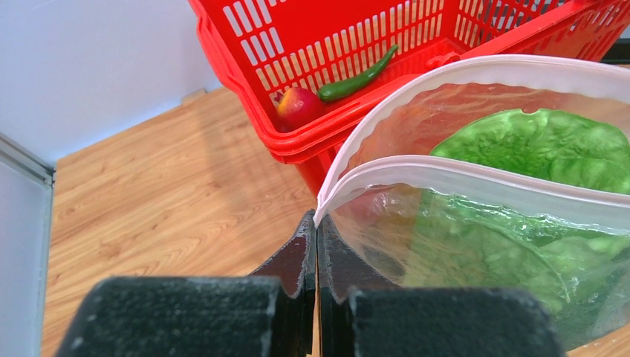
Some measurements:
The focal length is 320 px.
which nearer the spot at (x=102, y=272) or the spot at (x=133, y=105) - the spot at (x=102, y=272)
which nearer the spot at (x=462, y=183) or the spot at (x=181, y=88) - the spot at (x=462, y=183)
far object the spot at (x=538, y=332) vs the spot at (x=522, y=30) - the spot at (x=522, y=30)
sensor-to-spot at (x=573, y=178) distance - 13 cm
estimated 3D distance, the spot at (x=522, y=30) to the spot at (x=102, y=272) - 60 cm
